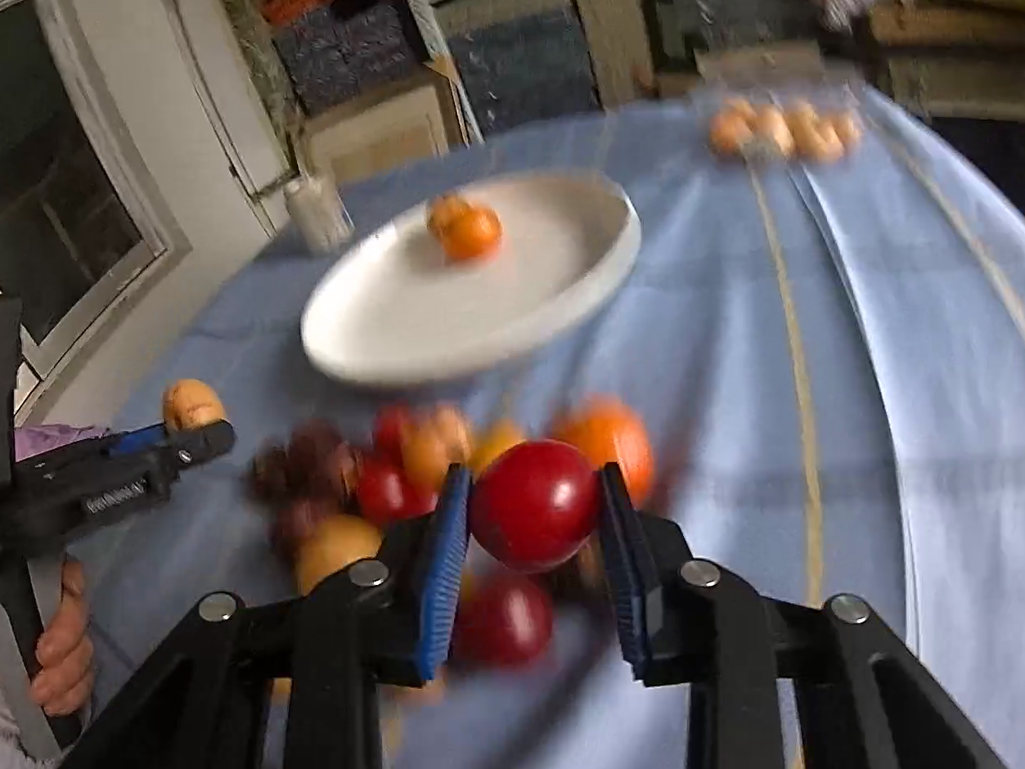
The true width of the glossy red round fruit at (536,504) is 3 cm.
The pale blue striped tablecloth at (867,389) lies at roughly 20 cm from the camera.
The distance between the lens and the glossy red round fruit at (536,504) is 10 cm.
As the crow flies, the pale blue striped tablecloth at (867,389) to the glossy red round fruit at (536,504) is 19 cm.
